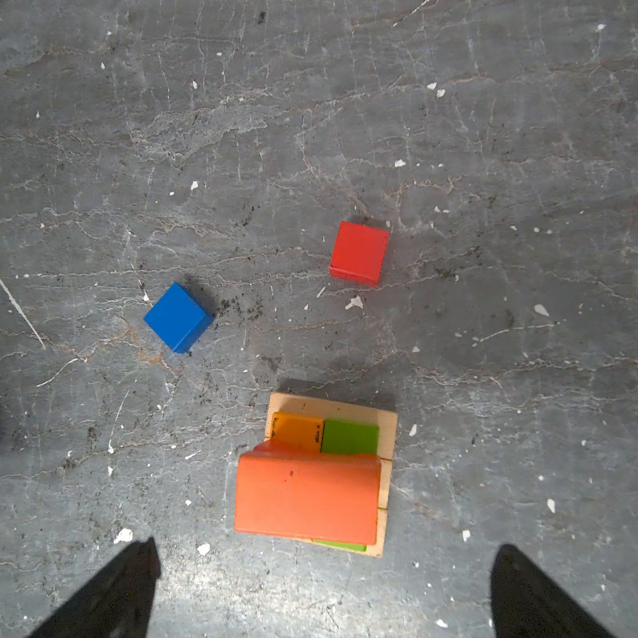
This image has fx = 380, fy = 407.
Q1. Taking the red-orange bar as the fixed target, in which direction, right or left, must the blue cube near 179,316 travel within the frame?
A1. right

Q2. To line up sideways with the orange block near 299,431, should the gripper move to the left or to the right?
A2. left

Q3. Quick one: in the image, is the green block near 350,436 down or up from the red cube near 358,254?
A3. down

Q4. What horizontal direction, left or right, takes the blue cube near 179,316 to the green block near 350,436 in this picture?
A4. right

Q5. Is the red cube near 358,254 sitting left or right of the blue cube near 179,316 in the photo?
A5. right

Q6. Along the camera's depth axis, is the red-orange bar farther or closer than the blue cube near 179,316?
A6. closer

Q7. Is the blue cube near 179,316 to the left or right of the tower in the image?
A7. left

